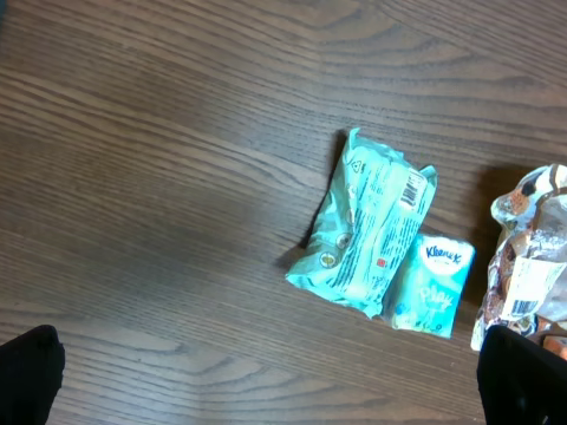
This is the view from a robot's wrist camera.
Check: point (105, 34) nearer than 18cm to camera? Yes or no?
No.

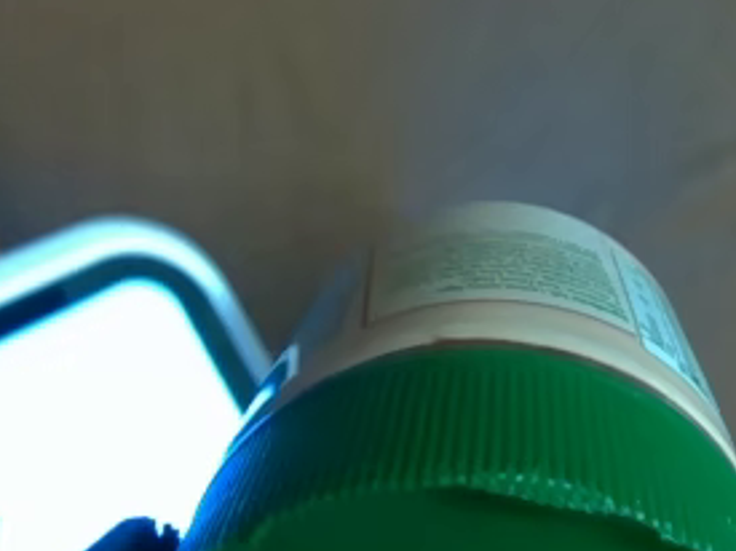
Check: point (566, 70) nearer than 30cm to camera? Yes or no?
Yes.

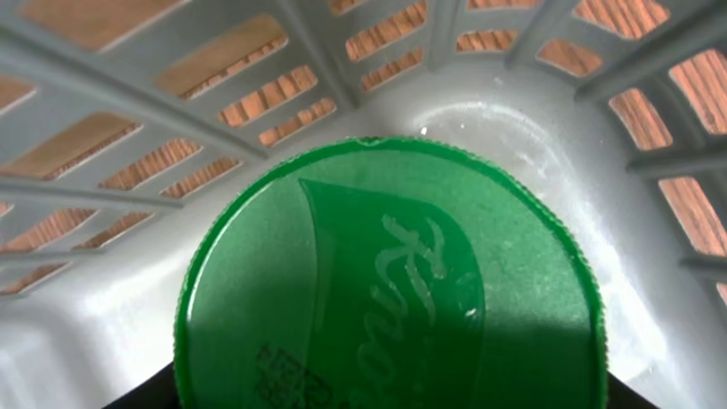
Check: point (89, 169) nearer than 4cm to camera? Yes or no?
No.

